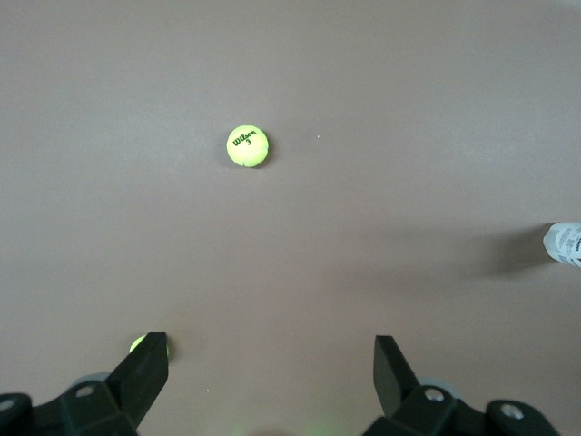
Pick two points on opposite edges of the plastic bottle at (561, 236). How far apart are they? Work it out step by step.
Real size: about 7.1 cm
Endpoints: (561, 222), (561, 262)
Size in the image = 262 - 222 = 40 px
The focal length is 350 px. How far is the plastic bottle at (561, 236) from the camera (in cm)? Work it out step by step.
Distance = focal length * real size / size in the image = 350 * 7.1 / 40 = 62.1 cm
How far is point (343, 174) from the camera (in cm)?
63.4
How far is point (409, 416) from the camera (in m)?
0.101
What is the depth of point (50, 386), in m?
0.699
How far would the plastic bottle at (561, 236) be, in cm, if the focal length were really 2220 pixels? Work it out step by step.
Distance = focal length * real size / size in the image = 2220 * 7.1 / 40 = 394.1 cm
